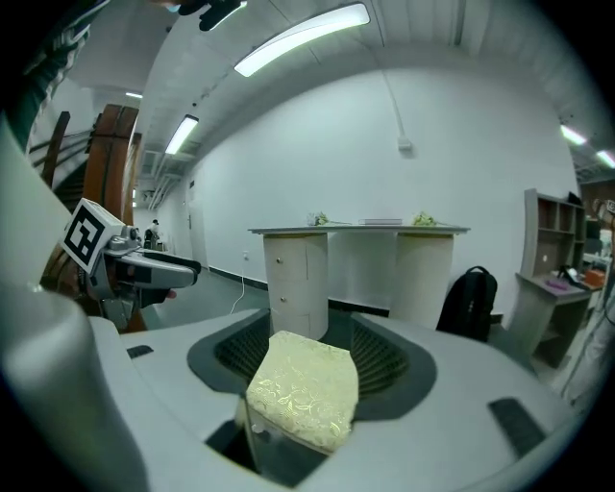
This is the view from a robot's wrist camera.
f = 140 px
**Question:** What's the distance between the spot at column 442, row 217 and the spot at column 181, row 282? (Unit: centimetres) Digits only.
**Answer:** 102.0

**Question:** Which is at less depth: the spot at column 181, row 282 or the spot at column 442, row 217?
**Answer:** spot at column 181, row 282

